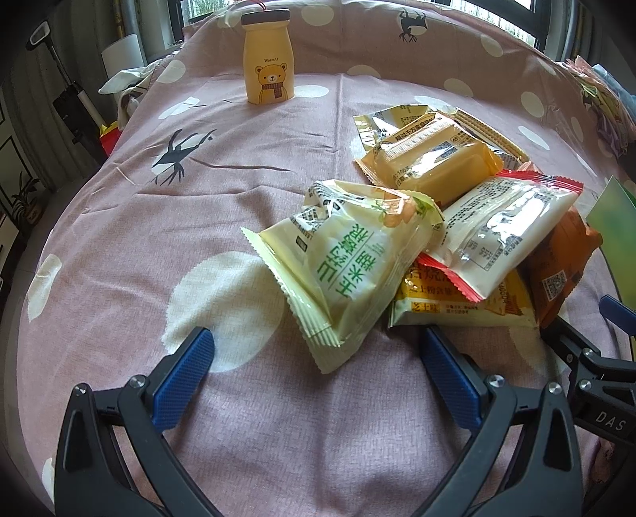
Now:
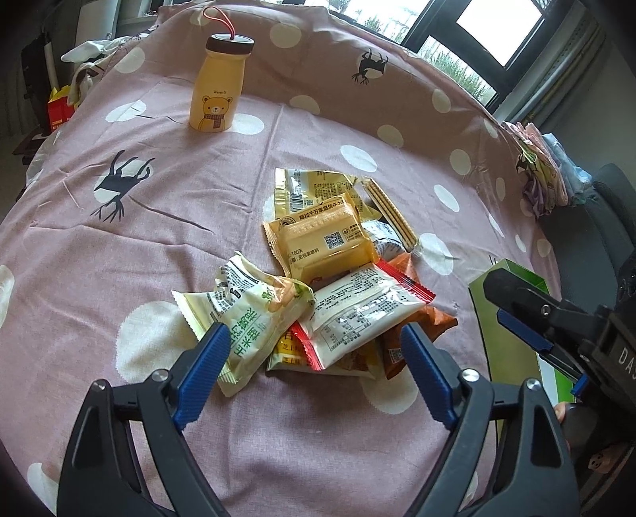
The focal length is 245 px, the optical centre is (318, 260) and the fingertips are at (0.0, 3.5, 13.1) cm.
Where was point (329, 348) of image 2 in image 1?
[483, 268]
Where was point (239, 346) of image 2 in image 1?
[344, 279]
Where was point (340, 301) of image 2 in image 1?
[476, 210]
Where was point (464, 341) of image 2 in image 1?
[599, 283]
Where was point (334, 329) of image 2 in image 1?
[483, 239]
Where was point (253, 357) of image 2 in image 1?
[367, 300]
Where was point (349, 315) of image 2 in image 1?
[497, 219]
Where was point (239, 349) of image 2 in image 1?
[345, 285]
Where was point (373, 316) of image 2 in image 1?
[527, 212]
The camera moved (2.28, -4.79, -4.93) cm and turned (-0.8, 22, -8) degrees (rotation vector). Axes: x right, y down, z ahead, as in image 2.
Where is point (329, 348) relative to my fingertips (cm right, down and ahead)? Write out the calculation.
In image 1: (483, 268)
Lens distortion: significant, but it mostly cancels in the depth
Corrected for the turn = (483, 268) rotated by (0.8, -22, 8) degrees = (368, 277)
Parallax in y = 277 - 348 = -71 px
Pixels from centre = 277 - 260 = 17 px
Depth = (focal length × move down - pixels from centre × move ahead) / parallax = (245 × (-4.79) - 17 × (-4.93)) / (-71) = (-1173.55 - (-83.81)) / (-71) = -1089.74 / (-71) = 15.3 cm
Right of the camera ≈ 0.7 cm
Down from the camera ≈ 5.8 cm
Offset = (right, down, depth) - fingertips = (0.7, 5.8, 15.3) - (0.0, 3.5, 13.1) = (0.7, 2.3, 2.2) cm
Between the fingers? no
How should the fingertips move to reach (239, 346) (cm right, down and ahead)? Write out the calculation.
In image 1: (344, 279)
Lens distortion: too large to triangulate
Depth ≈ 13.6 cm
Right of the camera ≈ -4.8 cm
Down from the camera ≈ 5.2 cm
Offset = (right, down, depth) - fingertips = (-4.8, 5.2, 13.6) - (0.0, 3.5, 13.1) = (-4.8, 1.7, 0.5) cm
Between the fingers? no
